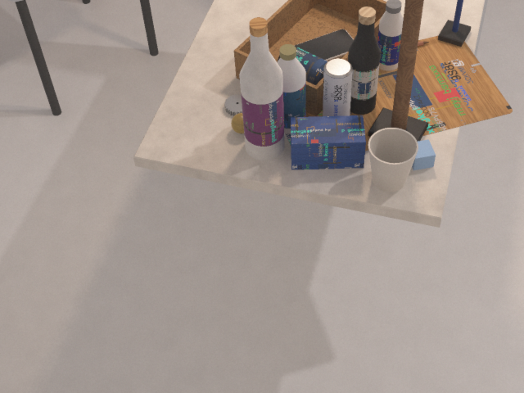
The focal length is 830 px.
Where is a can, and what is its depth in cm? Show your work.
Position in the image: (336, 88)
Edges: (337, 116), (338, 59)
Apparent span = √((338 − 337)² + (116 − 59)²) = 57 px
Actual span ≈ 11.2 cm
Depth = focal length × actual span / apparent span = 830 × 11.2 / 57 = 163.1 cm
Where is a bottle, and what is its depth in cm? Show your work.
Position in the image: (262, 97)
Edges: (241, 89), (282, 88)
Apparent span = √((282 − 241)² + (89 − 88)²) = 41 px
Actual span ≈ 7.3 cm
Depth = focal length × actual span / apparent span = 830 × 7.3 / 41 = 147.8 cm
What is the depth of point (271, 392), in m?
1.942
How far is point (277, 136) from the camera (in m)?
1.546
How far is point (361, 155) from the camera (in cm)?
153.4
